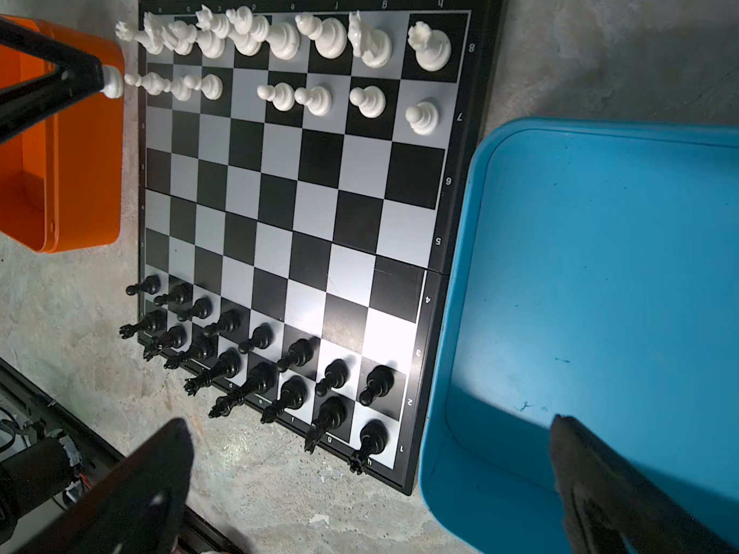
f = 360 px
is the blue tray at column 675, row 248 on the gripper's right side
Write 1 for yes and 0 for no.
1
is the orange tray at column 72, row 181 on the gripper's right side
Write 1 for yes and 0 for no.
0
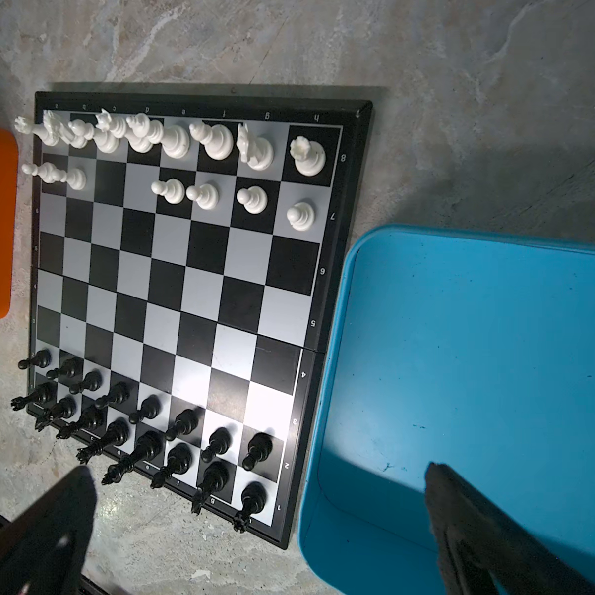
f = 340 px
is the board at column 181, row 288 on the gripper's right side
Write 1 for yes and 0 for no.
0
is the blue tray at column 540, row 360 on the gripper's right side
Write 1 for yes and 0 for no.
1
